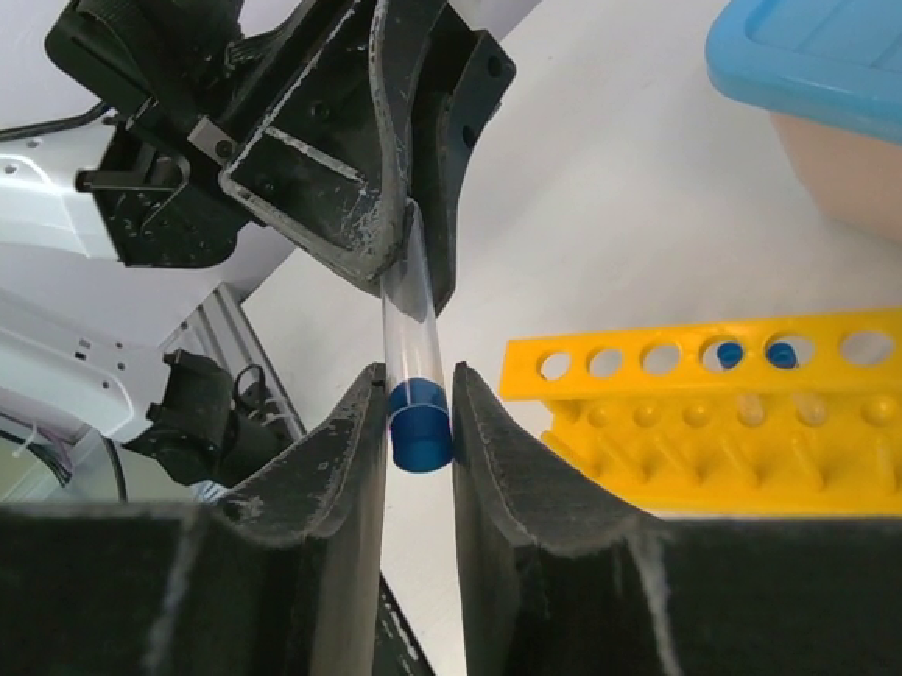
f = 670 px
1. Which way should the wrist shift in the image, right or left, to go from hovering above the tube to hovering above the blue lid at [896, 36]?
right
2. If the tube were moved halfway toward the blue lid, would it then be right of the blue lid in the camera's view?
no
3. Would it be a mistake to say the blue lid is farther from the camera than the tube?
no
